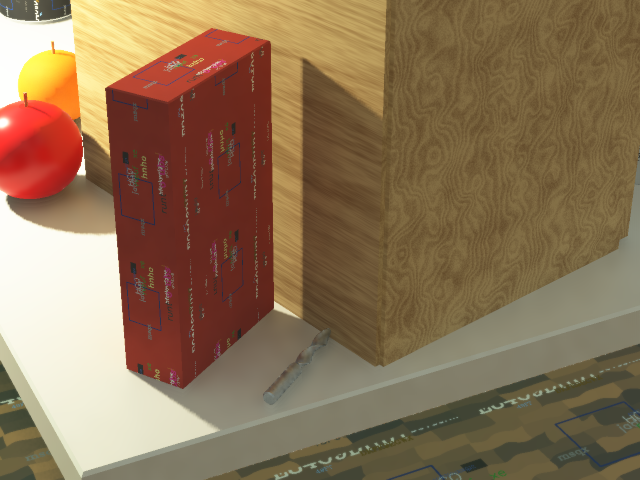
<question>How far does the box @ (193, 202) lie from the point of view of this shot?
(A) 36.0 cm
(B) 74.2 cm</question>
<answer>(B)</answer>
<question>Depth ordering question: the spot at pixel (550, 424) in front of the spot at pixel (174, 188) relative to the camera?
(A) Yes
(B) No</question>
<answer>(B)</answer>
<question>Estimate the distance between the camera and the spot at pixel (550, 85).
(A) 56.8 cm
(B) 114.3 cm
(C) 80.6 cm</question>
<answer>(C)</answer>
